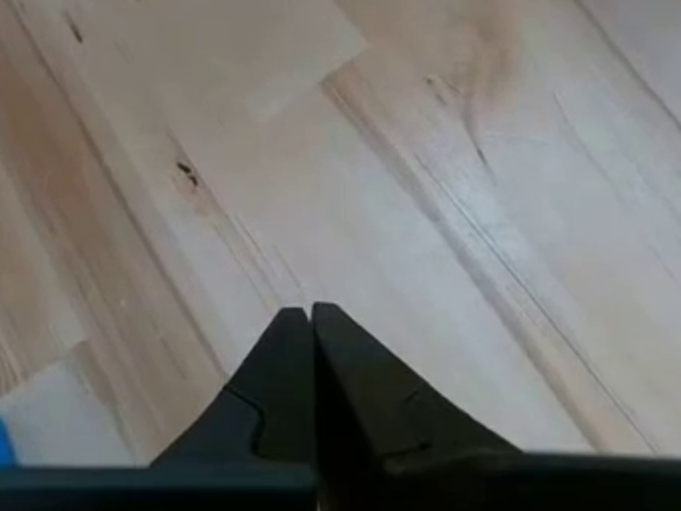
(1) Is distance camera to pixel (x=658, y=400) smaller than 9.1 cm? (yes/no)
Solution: no
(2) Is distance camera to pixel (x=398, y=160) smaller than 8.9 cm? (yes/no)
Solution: no
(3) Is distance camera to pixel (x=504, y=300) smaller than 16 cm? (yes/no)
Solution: no
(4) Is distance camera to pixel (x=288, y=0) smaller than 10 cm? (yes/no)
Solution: no
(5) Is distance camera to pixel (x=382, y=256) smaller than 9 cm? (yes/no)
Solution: no
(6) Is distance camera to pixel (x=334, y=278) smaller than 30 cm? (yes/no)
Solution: yes
